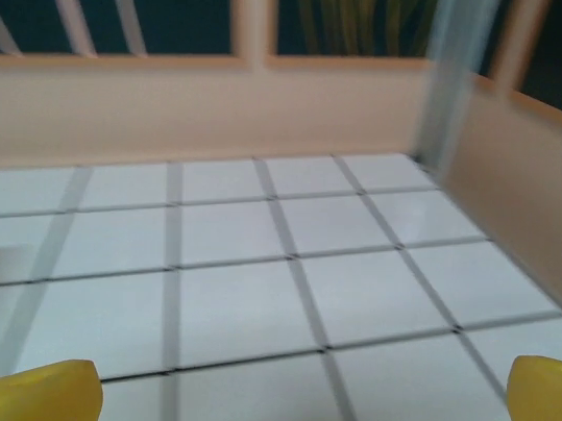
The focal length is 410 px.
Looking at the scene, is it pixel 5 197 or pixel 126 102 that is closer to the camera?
pixel 5 197

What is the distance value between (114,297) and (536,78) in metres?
0.45

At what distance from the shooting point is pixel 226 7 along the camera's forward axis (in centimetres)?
46.2

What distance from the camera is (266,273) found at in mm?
335

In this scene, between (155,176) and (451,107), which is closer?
(155,176)

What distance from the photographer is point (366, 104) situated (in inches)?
21.74

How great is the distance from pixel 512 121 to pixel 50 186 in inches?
19.79

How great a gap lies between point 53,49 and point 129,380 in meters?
0.37

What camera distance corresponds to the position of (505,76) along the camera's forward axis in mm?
460

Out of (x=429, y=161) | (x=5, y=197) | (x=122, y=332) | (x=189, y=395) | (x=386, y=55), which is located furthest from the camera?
(x=429, y=161)

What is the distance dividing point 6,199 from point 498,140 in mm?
531

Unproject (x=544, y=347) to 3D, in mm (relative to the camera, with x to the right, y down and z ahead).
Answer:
(186, 96, 277)

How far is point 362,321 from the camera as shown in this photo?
0.963 ft

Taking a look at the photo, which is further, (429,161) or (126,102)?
(429,161)

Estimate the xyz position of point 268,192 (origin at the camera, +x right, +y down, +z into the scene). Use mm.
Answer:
(-13, -19, 446)

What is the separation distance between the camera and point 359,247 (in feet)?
1.22

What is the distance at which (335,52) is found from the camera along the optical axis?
509mm

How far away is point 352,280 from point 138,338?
16.7 cm

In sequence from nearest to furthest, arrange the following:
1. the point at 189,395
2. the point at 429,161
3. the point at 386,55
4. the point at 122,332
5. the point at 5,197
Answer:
the point at 189,395
the point at 122,332
the point at 5,197
the point at 386,55
the point at 429,161

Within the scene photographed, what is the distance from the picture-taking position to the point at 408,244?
0.38 metres

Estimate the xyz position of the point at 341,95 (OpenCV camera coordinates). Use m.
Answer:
(0.079, -0.149, 0.538)

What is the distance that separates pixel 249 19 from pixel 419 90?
0.798ft

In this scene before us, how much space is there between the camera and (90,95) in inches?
18.82
